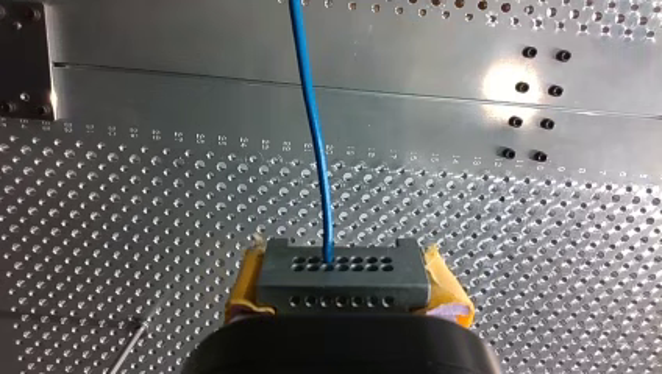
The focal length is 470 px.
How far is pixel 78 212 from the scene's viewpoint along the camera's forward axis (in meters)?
0.457

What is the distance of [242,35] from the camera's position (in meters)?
0.408

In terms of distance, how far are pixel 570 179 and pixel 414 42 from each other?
0.652ft

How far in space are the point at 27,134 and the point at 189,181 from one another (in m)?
0.151

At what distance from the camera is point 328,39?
16.10 inches

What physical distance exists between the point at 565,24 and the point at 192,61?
12.78 inches

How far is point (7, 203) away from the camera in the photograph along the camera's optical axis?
0.453 m

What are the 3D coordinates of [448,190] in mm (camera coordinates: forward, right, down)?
(452, 111, -9)

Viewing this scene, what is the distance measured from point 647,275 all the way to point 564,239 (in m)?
0.100

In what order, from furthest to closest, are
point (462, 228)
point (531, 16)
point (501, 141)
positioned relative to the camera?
point (462, 228) → point (501, 141) → point (531, 16)

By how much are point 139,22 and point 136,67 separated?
0.038 meters

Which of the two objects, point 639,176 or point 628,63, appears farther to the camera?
point 639,176

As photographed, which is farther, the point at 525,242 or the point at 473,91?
the point at 525,242

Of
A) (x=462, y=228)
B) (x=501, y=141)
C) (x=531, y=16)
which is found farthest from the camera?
(x=462, y=228)

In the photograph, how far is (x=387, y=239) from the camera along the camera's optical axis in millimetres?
468

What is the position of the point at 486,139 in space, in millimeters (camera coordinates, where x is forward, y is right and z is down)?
(436, 142, -56)

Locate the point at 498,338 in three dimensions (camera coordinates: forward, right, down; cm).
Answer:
(50.3, 17.7, 14.8)

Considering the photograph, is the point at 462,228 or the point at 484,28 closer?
the point at 484,28

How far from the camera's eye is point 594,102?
0.427 m

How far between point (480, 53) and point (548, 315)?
0.280 metres

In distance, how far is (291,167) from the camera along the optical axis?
44.4 centimetres

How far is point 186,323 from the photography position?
49.5 cm

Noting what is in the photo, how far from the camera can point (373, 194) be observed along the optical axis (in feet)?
1.484
